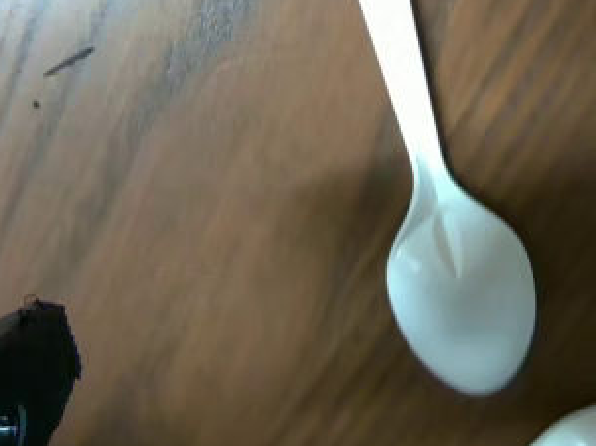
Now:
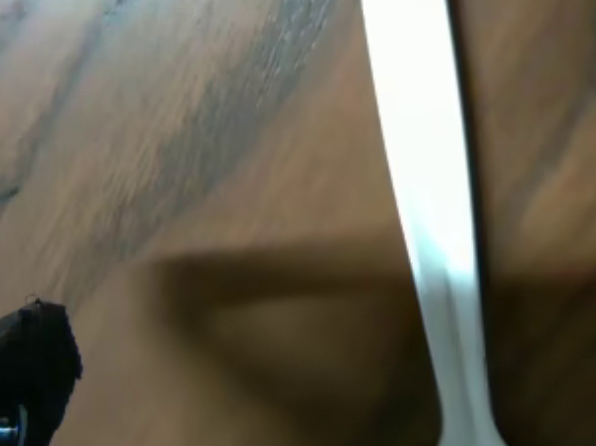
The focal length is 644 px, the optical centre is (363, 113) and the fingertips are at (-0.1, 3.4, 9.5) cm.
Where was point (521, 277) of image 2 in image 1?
[452, 60]
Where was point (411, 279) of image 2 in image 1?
[379, 72]
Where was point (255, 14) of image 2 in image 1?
out of view
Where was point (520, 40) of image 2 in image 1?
out of view
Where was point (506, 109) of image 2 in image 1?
out of view
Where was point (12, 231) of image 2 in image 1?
[88, 84]
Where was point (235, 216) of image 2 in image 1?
[253, 46]
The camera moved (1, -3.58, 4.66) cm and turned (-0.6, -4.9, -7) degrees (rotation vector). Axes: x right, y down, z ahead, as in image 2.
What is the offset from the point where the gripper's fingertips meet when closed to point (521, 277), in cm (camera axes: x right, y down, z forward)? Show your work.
Same point in image 1: (452, 60)
Lens distortion: small
With the camera's turn undone = (452, 60) rotated by (0.6, 4.9, 7) degrees = (515, 67)
Parallax in y = 67 - 277 = -210 px
Pixels from centre = 67 - 113 = -46 px
Depth = (focal length * move down - pixels from centre * move ahead) / parallax = (644 * (-3.58) - (-46) * 4.66) / (-210) = (-2305.52 - (-214.36)) / (-210) = -2091.16 / (-210) = 10.0 cm
Right of the camera = (x - centre x) * depth / focal length = (521 - 363) * 10.0 / 644 = 2.5 cm
Down from the camera = (y - centre y) * depth / focal length = (277 - 113) * 10.0 / 644 = 2.5 cm
Offset = (right, down, depth) - fingertips = (2.5, 2.5, 10.0) - (-0.1, 3.4, 9.5) = (2.6, -0.9, 0.5) cm
Would the fingertips close on that exact spot? maybe
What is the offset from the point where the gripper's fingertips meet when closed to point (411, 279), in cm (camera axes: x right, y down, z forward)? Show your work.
Same point in image 1: (379, 72)
Lens distortion: small
With the camera's turn undone = (379, 72) rotated by (0.6, 4.9, 7) degrees = (440, 71)
Parallax in y = 71 - 279 = -208 px
Pixels from centre = 71 - 113 = -42 px
Depth = (focal length * move down - pixels from centre * move ahead) / parallax = (644 * (-3.58) - (-42) * 4.66) / (-208) = (-2305.52 - (-195.72)) / (-208) = -2109.8 / (-208) = 10.1 cm
Right of the camera = (x - centre x) * depth / focal length = (411 - 363) * 10.1 / 644 = 0.8 cm
Down from the camera = (y - centre y) * depth / focal length = (279 - 113) * 10.1 / 644 = 2.6 cm
Offset = (right, down, depth) - fingertips = (0.8, 2.6, 10.1) - (-0.1, 3.4, 9.5) = (0.9, -0.8, 0.6) cm
Would the fingertips close on that exact spot? maybe
